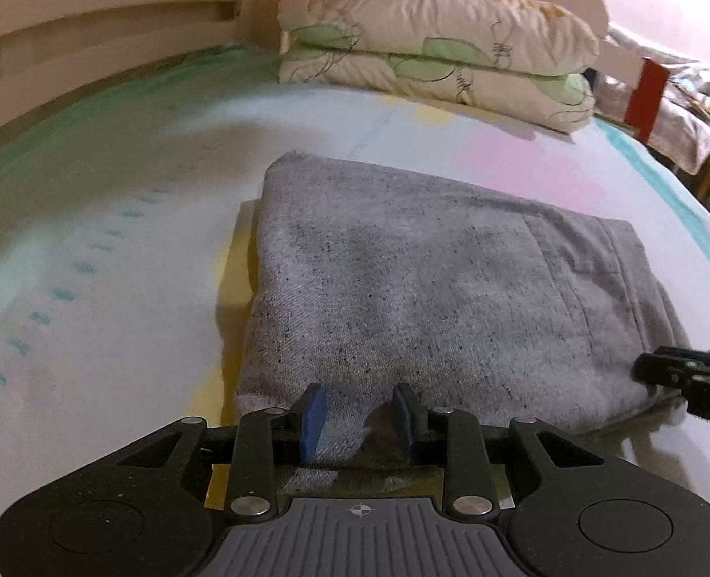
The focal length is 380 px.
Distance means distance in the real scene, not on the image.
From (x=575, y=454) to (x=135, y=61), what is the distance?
2.857 ft

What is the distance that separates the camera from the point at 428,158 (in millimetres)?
402

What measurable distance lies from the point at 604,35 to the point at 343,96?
895mm

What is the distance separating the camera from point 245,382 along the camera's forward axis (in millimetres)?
143

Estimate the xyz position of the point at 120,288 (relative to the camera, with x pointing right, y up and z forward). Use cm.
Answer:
(-14.3, 0.2, 20.0)

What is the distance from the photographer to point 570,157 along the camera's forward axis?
53.3 centimetres

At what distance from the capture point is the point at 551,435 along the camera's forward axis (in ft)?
0.260

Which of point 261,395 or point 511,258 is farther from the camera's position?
point 511,258

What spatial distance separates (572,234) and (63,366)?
1.023 feet

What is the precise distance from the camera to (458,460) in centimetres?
7.2

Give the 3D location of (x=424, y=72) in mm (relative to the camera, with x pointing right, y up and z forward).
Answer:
(125, 401, 612)

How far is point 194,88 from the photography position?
0.590 meters

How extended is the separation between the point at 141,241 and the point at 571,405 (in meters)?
0.278

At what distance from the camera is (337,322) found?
151mm

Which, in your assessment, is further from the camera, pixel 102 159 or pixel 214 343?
pixel 102 159

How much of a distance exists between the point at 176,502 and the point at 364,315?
10.9 cm

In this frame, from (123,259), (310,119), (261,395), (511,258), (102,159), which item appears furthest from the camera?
(310,119)

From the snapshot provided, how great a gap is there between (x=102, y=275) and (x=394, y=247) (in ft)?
0.605

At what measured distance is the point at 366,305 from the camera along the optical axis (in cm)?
15.8

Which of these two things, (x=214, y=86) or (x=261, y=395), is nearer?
(x=261, y=395)

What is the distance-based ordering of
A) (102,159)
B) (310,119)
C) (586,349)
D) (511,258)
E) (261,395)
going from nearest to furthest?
(261,395), (586,349), (511,258), (102,159), (310,119)

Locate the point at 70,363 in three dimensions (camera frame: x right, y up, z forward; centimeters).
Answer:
(-15.0, -3.7, 15.5)

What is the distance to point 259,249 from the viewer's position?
0.606 feet
